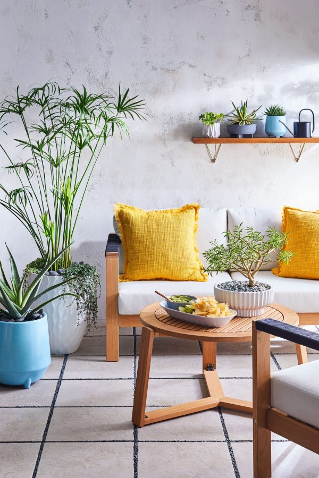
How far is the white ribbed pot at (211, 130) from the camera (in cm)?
365.8
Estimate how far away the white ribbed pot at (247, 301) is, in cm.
232.4
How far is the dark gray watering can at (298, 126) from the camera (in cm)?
366.8
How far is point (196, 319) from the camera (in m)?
2.250
